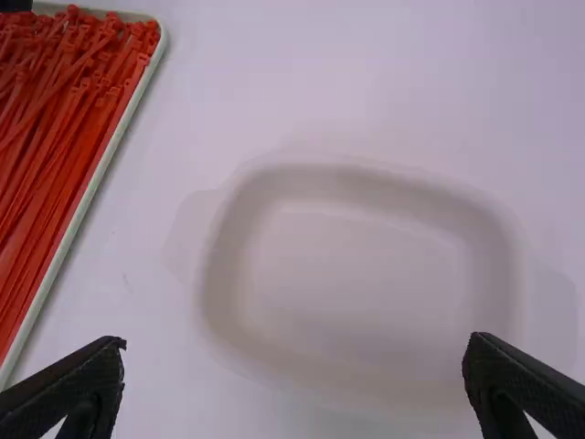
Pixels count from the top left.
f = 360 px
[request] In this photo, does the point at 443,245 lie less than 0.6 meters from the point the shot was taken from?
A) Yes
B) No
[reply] A
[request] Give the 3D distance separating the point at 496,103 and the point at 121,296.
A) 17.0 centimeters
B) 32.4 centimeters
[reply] B
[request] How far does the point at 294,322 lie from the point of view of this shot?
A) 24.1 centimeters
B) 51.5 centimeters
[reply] A
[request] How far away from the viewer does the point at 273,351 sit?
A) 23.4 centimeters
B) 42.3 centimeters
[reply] A
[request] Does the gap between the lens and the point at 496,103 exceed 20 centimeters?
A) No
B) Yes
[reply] B
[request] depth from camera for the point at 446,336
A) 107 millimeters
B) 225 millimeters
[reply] B
